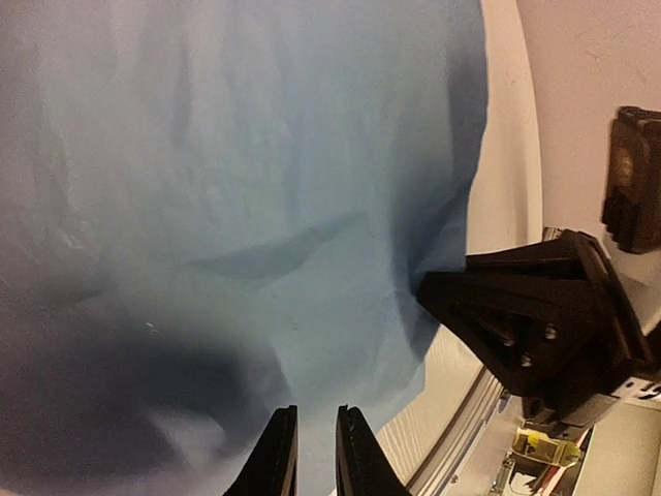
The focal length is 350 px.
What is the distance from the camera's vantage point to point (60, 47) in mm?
65

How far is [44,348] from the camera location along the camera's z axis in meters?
0.072

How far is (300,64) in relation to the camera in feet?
0.385

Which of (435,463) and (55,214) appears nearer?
(55,214)

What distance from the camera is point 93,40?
0.233 feet

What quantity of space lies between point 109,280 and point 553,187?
64.0 centimetres

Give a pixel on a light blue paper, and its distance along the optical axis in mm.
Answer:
(258, 176), 113 mm

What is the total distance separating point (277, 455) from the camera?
0.224 feet

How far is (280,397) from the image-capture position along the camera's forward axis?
13.0 cm

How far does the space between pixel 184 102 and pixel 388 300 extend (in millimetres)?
127

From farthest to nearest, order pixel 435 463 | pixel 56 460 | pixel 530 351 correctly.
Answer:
pixel 435 463 → pixel 530 351 → pixel 56 460

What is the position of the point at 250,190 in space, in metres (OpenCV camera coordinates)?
(-0.023, -0.016, 0.111)

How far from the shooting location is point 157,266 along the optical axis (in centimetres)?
9.4

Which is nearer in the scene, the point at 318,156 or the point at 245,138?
the point at 245,138

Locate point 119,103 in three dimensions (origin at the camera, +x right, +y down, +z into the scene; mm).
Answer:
(-56, -38, 81)

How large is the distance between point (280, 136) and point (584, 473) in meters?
5.552

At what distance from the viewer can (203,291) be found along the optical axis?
105mm
